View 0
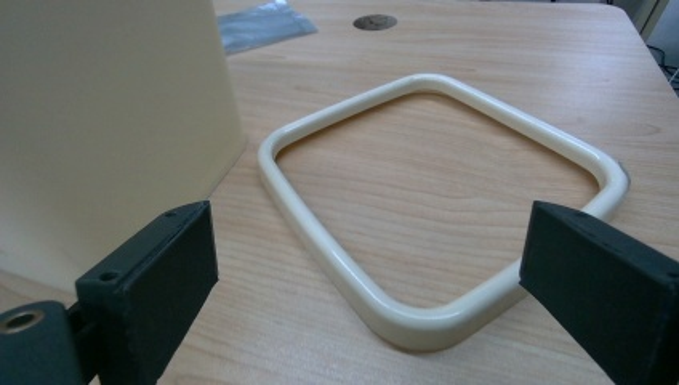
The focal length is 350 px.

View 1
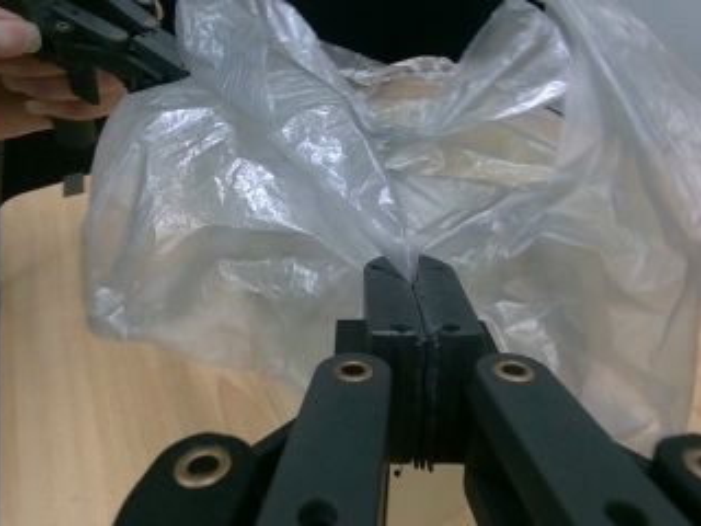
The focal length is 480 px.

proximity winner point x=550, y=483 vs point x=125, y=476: point x=550, y=483
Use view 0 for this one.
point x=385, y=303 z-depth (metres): 0.136
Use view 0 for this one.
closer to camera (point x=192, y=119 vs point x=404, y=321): point x=404, y=321
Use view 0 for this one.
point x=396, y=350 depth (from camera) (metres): 0.138
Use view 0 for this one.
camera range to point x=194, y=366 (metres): 0.139
